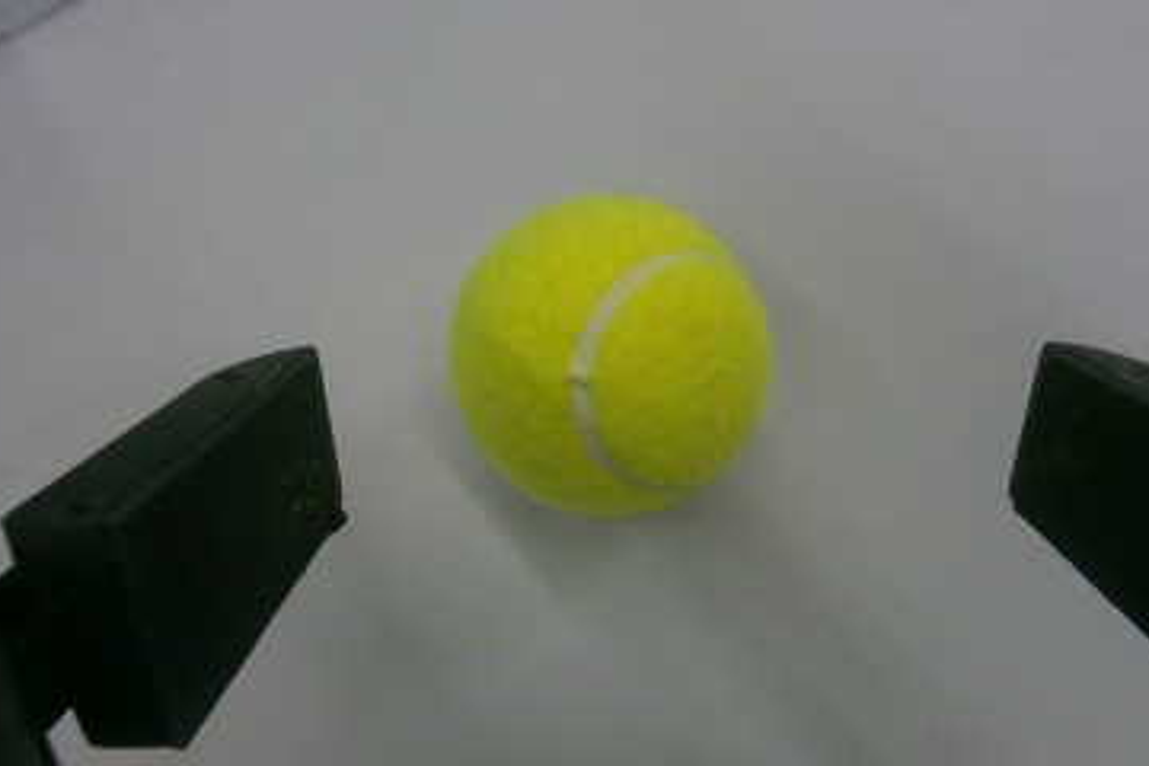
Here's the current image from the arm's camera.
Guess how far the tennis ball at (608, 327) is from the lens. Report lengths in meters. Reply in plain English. The tennis ball at (608, 327) lies at roughly 0.118 m from the camera.
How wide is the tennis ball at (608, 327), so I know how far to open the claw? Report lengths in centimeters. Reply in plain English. The real width of the tennis ball at (608, 327) is roughly 5.8 cm.
